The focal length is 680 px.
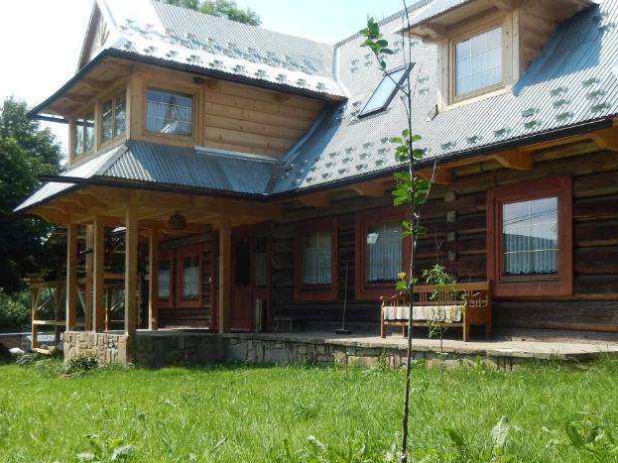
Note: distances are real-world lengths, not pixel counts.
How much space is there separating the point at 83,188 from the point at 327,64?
786 centimetres

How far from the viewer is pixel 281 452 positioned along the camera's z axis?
3908mm

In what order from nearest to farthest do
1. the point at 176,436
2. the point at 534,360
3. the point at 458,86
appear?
the point at 176,436, the point at 534,360, the point at 458,86

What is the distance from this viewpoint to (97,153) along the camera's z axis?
15.3m

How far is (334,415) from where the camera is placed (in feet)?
17.2

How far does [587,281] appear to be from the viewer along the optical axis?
9.52m

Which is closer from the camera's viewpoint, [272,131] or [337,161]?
[337,161]

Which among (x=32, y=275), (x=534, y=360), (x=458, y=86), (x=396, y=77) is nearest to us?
(x=534, y=360)

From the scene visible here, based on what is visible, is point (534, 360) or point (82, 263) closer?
point (534, 360)

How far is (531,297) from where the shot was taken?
1019 cm

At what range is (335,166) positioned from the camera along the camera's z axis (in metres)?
13.2

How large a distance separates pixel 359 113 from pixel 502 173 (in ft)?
15.6

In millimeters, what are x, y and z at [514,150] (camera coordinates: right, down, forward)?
(2964, -1167, 9790)

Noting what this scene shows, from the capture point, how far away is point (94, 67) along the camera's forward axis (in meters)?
14.0

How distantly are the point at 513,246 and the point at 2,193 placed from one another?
15279 mm

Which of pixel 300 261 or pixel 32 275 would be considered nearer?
pixel 300 261

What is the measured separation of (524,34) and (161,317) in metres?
13.5

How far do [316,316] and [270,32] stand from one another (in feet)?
26.4

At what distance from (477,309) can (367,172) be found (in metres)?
3.12

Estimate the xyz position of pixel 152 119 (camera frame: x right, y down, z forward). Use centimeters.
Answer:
(-327, -233, 1435)

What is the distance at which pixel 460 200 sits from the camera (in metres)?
11.5

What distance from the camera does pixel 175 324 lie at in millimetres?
19687

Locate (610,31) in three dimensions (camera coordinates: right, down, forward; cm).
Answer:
(464, -307, 1051)
